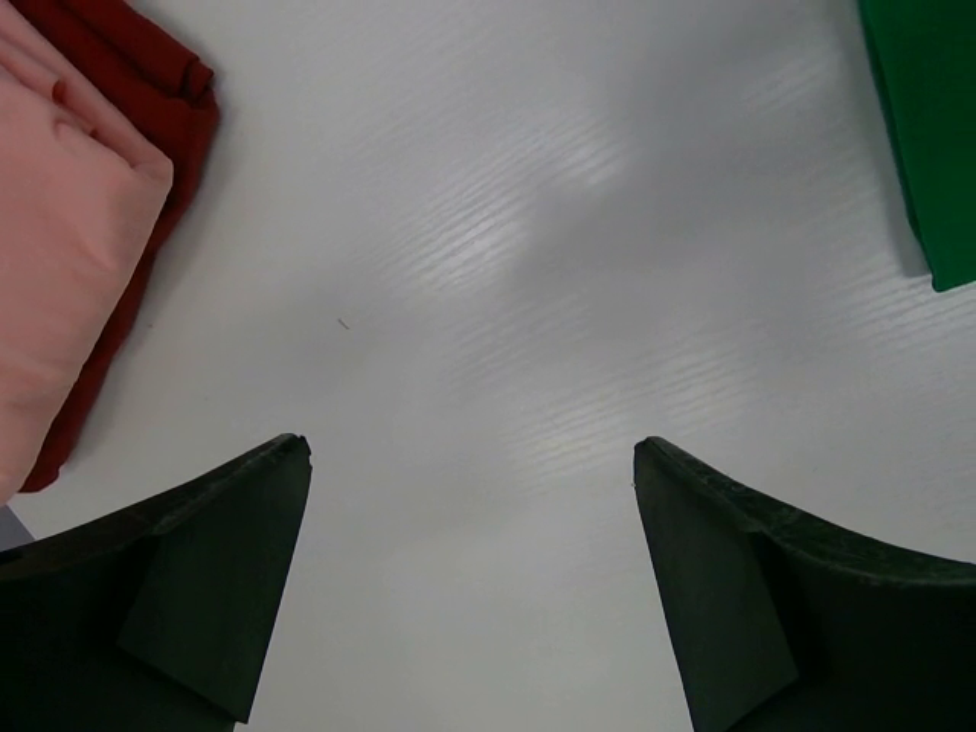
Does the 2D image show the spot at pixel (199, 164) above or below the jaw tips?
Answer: above
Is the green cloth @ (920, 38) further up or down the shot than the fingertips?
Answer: up
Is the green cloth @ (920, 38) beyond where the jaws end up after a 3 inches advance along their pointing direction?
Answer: yes
